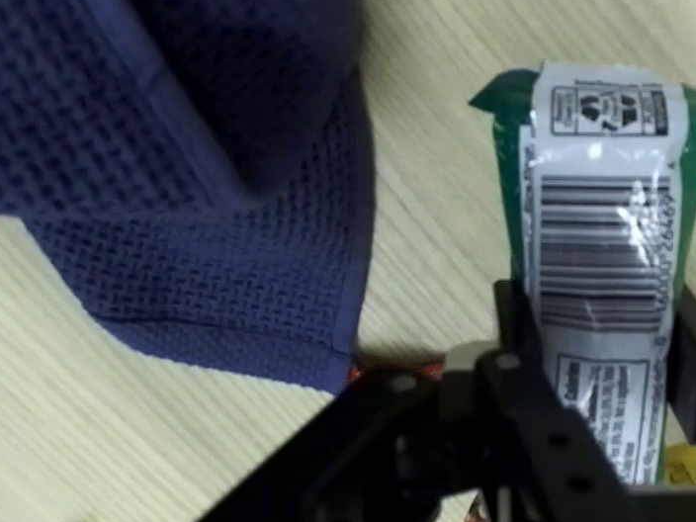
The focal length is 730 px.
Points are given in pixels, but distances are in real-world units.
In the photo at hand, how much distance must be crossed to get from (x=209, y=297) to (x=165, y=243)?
2.3 cm

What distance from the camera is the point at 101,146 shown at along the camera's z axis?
162 millimetres

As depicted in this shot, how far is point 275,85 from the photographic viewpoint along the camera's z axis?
18.5 cm

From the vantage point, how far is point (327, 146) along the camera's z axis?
8.82 inches

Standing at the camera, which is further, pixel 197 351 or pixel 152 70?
pixel 197 351

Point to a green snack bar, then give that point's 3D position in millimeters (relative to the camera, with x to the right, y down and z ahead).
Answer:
[606,196], at (51, -13, 138)

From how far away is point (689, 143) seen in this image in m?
0.133

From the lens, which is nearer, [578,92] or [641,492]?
[641,492]

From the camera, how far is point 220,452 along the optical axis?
0.964ft

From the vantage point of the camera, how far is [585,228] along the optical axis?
0.466 ft

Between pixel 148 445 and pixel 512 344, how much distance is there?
0.207m

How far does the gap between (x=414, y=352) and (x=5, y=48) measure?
0.154 meters

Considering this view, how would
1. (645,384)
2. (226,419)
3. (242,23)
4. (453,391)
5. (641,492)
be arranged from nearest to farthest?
(641,492), (453,391), (645,384), (242,23), (226,419)

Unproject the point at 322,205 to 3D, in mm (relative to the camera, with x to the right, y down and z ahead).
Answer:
(-7, -18, 235)

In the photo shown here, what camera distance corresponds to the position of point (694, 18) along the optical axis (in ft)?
0.626

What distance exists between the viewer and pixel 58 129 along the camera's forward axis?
16.1 centimetres

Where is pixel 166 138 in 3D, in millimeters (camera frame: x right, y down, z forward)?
(-38, -26, 162)

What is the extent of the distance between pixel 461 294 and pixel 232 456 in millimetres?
116
